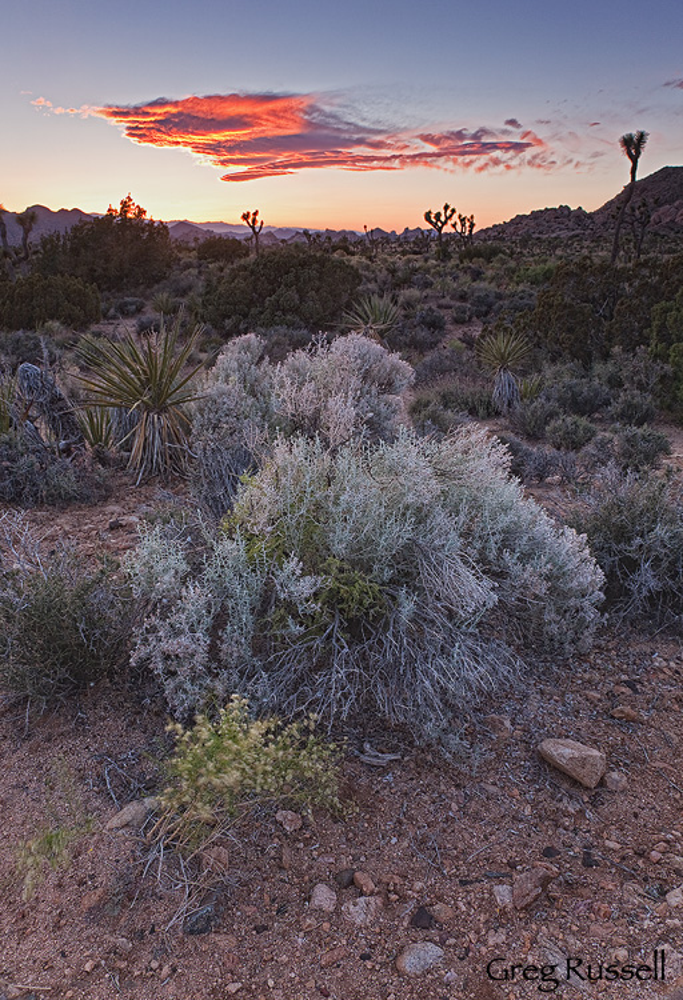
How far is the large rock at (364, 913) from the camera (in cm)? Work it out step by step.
Endpoints: (341, 908), (382, 908)
True size ≈ 13.6 cm
Apparent size = 382 − 341 = 41 px
Focal length ≈ 660 px
Distance = focal length × true size / apparent size = 660 × 13.6 / 41 = 218.9 cm
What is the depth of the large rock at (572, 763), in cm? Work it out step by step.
Endpoints: (543, 740), (602, 777)
True size ≈ 29.5 cm
Apparent size = √((602 − 543)² + (777 − 740)²) = 70 px
Distance = focal length × true size / apparent size = 660 × 29.5 / 70 = 278.1 cm
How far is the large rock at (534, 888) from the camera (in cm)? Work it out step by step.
Endpoints: (550, 865), (514, 907)
True size ≈ 19.2 cm
Apparent size = √((550 − 514)² + (907 − 865)²) = 55 px
Distance = focal length × true size / apparent size = 660 × 19.2 / 55 = 230.4 cm
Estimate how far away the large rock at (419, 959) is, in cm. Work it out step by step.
Endpoints: (397, 969), (440, 947)
True size ≈ 15.0 cm
Apparent size = √((440 − 397)² + (969 − 947)²) = 48 px
Distance = focal length × true size / apparent size = 660 × 15.0 / 48 = 206.2 cm
